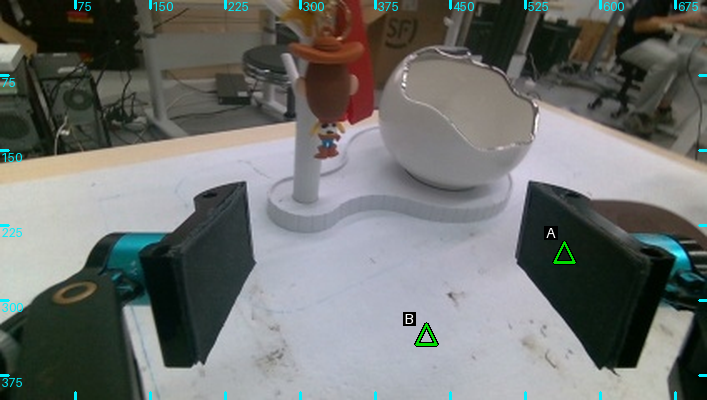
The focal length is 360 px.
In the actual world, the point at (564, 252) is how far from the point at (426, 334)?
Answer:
Roughly 14.4 centimetres
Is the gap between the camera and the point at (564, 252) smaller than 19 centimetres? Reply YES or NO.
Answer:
YES
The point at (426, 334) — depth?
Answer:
Roughly 21.1 centimetres
